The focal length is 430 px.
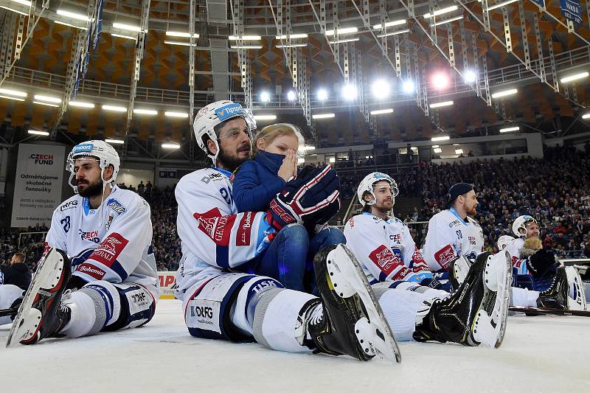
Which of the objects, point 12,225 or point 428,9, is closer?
point 428,9

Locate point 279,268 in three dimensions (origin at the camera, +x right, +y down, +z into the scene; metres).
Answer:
(-0.07, 0.30, 1.78)

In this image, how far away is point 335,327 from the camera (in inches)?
50.8

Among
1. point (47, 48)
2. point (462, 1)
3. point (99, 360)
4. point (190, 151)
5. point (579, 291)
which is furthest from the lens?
point (190, 151)

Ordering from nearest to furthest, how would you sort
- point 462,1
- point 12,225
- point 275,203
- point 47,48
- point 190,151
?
1. point 275,203
2. point 462,1
3. point 47,48
4. point 12,225
5. point 190,151

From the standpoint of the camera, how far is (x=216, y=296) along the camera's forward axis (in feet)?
5.81

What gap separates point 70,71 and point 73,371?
17.0m

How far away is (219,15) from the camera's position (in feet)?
40.5

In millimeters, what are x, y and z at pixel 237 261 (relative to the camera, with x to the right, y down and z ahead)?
(-241, 274, 1804)

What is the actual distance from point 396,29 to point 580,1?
17.2ft

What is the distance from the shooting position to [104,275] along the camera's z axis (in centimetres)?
250

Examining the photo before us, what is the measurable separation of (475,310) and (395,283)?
4.00 ft

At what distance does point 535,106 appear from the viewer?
19.6 metres

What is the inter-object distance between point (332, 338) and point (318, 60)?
1769cm

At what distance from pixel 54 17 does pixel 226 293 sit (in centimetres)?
1432

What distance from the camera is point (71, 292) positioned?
2.24 meters

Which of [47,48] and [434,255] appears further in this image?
[47,48]

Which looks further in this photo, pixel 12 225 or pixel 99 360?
pixel 12 225

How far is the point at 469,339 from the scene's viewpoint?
161 cm

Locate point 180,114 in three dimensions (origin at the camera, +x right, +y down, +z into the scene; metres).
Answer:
(-5.09, -3.63, 18.94)

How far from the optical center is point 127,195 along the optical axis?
294 cm

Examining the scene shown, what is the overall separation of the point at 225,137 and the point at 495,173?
65.0 feet

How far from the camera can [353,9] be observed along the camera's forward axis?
14305 mm
